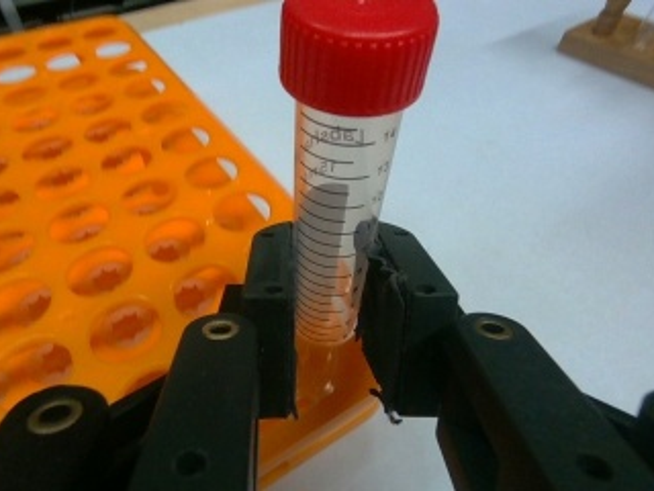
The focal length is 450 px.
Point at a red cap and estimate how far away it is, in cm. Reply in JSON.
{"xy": [356, 48], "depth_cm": 4.7}
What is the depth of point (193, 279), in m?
0.125
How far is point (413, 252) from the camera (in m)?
0.089
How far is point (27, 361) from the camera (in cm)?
10.9
